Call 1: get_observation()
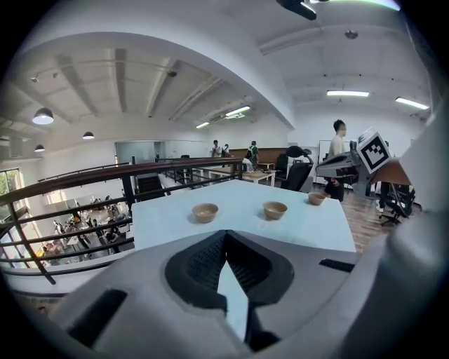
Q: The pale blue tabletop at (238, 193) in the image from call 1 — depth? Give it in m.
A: 0.77 m
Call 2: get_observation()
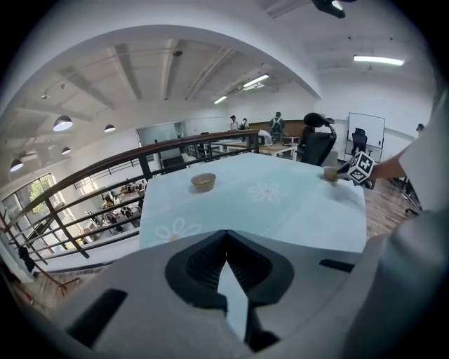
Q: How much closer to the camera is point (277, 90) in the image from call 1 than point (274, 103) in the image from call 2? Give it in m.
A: 1.81 m
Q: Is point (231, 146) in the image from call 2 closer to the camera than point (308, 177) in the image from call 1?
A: no
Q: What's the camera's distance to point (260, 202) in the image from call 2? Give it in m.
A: 0.36 m
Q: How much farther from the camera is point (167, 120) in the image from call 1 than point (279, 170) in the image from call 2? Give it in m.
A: 4.68 m
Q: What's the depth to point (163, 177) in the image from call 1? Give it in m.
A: 4.84 m
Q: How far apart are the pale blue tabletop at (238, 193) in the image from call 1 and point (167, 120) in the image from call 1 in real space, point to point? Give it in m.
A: 6.61 m
